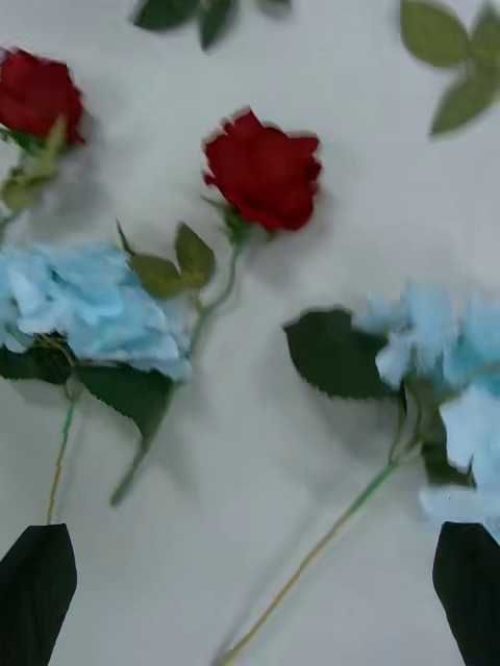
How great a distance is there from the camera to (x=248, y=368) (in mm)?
312

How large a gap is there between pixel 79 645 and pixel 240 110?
44.9cm

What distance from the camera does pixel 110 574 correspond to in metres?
0.31

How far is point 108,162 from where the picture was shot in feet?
1.24

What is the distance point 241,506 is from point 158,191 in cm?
26.8

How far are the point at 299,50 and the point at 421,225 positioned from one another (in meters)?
0.19

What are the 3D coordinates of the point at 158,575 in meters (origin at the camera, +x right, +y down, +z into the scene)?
(-0.064, 0.179, 0.300)

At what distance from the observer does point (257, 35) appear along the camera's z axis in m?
0.36

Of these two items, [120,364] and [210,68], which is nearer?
[120,364]

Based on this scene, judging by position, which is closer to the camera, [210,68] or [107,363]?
[107,363]

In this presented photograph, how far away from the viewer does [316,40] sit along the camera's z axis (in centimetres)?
34.8

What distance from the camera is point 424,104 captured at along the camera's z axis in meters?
0.32

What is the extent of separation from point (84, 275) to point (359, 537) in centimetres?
25.5

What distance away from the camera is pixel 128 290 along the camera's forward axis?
0.892ft

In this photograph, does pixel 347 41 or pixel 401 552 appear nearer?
pixel 401 552

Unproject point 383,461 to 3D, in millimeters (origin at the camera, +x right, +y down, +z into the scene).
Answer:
(95, 87, 279)

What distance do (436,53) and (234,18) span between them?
18.1 centimetres

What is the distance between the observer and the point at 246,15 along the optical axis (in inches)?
14.48

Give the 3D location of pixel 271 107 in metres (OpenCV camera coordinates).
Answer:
(0.023, -0.194, 0.347)

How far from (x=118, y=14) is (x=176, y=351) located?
1.205 ft

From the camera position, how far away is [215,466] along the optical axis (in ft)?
1.00
